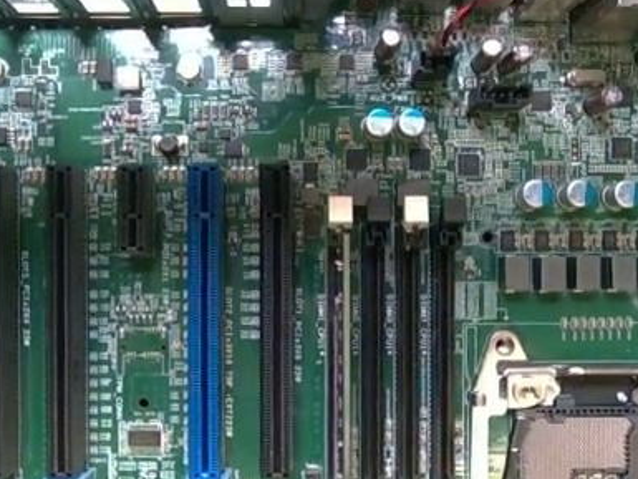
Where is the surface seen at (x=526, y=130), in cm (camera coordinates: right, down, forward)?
(6.2, -3.3, 19.9)

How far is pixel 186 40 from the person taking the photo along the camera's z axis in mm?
197

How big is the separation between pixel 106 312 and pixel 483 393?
0.374 feet

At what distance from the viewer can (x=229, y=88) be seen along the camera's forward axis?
196 millimetres

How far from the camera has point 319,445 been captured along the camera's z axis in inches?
7.54

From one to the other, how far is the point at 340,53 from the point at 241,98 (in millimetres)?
33

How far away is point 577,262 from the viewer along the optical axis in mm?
192

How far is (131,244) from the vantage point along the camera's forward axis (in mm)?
184

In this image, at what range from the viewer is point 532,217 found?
0.198m

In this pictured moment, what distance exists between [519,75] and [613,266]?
0.205 ft

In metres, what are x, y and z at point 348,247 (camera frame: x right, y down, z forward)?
(0.008, 0.002, 0.185)

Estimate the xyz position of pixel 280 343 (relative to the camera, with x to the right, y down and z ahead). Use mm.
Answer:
(-11, 30, 186)

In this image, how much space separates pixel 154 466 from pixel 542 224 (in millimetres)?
137

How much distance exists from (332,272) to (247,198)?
0.034 meters

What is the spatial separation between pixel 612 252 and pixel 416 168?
2.51 inches

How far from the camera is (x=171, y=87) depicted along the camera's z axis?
7.70 inches

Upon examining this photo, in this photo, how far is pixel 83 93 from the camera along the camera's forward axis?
7.65 inches

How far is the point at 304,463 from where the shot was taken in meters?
0.191
